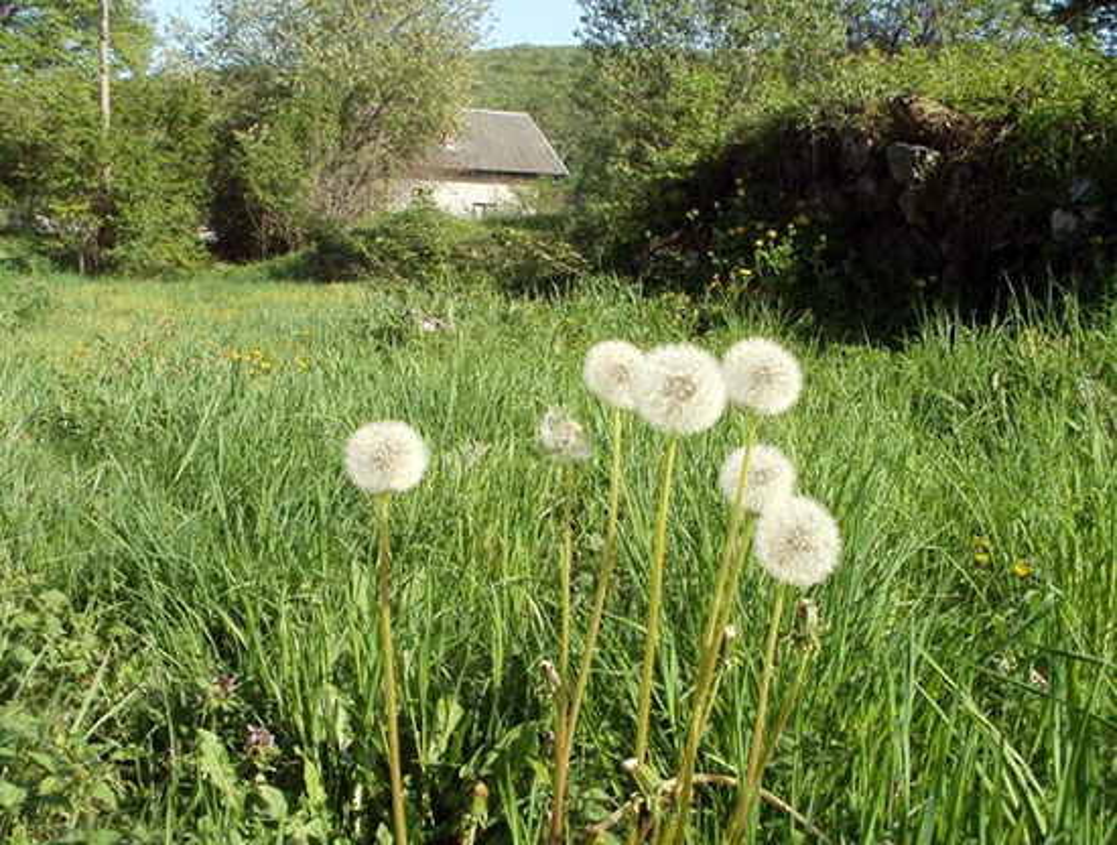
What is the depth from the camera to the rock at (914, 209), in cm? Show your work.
Edges: (912, 185), (914, 227)
Actual span across the view ~ 28.7 cm
Span in pixels = sqrt((914 - 912)**2 + (227 - 185)**2) = 42 px
Focal length ~ 980 px
Depth = focal length * actual span / span in pixels = 980 * 28.7 / 42 = 669.7 cm
